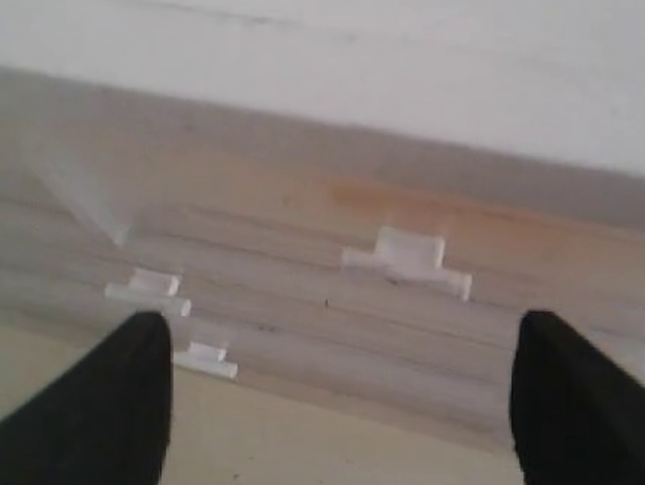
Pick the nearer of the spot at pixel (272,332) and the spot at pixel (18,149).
The spot at pixel (18,149).
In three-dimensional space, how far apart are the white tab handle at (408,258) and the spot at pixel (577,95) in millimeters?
~61 millimetres.
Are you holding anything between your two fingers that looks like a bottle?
No, there is no bottle between my fingers.
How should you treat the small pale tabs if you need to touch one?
Grip it gently and avoid twisting.
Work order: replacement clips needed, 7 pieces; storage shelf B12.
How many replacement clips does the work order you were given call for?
7 pieces
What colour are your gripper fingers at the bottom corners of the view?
They are black.
